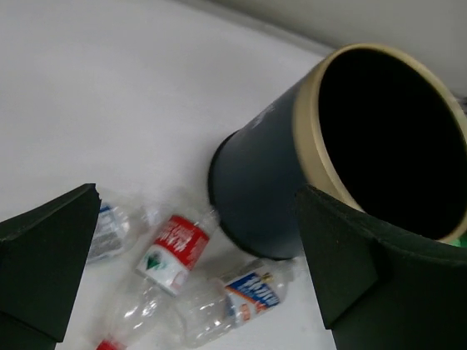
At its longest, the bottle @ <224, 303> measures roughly 20.0 centimeters.
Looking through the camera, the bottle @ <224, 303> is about 42.7 centimeters away.
